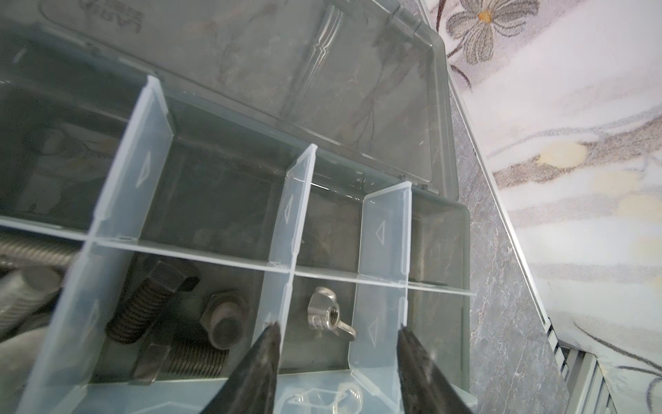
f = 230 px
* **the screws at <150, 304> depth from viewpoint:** 4.3 inches
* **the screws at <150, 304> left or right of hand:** Left
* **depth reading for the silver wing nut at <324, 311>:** 6.2 inches
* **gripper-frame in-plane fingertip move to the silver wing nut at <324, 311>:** 0.3 inches left, 1.8 inches down
